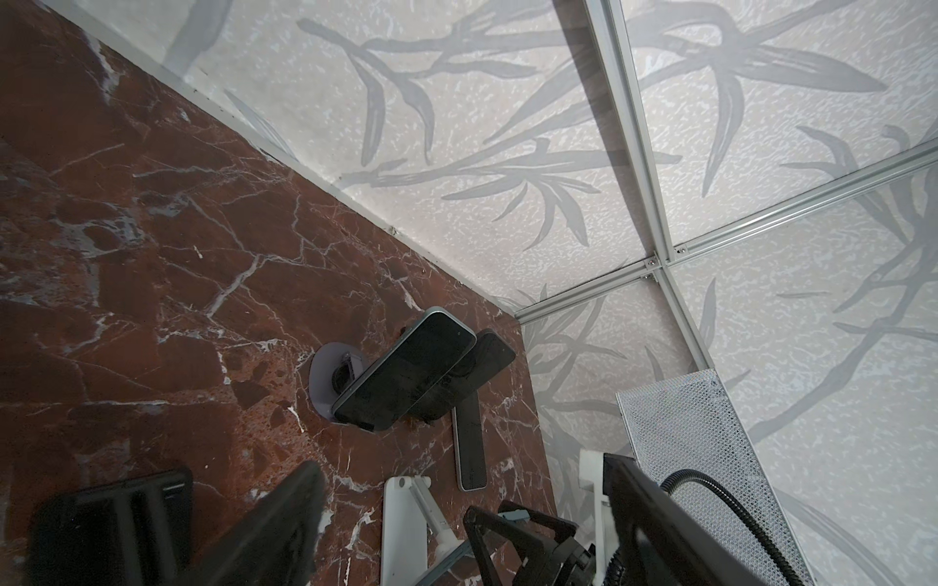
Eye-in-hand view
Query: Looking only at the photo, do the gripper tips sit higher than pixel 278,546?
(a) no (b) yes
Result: (b) yes
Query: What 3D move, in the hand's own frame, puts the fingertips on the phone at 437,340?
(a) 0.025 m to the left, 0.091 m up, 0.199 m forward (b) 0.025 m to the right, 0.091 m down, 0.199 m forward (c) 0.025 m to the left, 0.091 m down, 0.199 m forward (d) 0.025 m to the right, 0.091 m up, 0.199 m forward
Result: (c) 0.025 m to the left, 0.091 m down, 0.199 m forward
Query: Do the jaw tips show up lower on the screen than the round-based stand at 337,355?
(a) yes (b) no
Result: (a) yes
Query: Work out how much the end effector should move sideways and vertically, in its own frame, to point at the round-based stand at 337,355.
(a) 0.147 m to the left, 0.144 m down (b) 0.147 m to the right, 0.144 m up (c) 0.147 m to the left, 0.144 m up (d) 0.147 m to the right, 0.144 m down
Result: (a) 0.147 m to the left, 0.144 m down
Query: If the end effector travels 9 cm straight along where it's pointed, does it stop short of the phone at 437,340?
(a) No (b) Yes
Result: (b) Yes
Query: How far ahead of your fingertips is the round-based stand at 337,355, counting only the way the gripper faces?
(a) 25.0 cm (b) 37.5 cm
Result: (a) 25.0 cm
